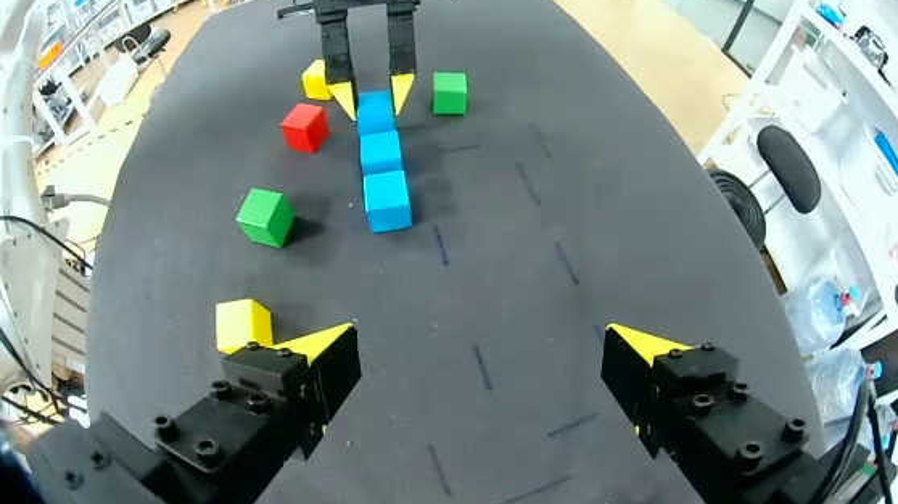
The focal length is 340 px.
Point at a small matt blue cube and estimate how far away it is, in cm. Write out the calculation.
Pixel: (388, 205)
Opposite edges: (382, 174), (391, 229)
Size in pixels = √((391 - 382)² + (229 - 174)²) = 56 px
Actual size ≈ 3.9 cm
Distance = focal length · actual size / size in pixels = 340 · 3.9 / 56 = 23.7 cm
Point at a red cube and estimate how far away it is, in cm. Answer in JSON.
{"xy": [306, 126], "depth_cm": 24.7}
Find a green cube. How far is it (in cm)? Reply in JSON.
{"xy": [266, 213], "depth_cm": 19.8}
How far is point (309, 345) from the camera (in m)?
0.082
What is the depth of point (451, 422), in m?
0.172
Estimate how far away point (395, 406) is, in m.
0.173
